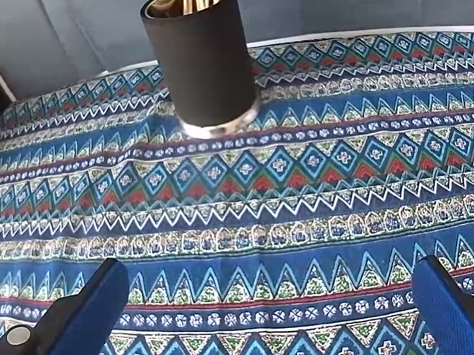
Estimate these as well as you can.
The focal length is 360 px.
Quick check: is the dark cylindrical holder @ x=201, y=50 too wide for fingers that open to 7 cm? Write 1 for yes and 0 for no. 1
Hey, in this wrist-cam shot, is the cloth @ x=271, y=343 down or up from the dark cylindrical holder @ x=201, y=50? down
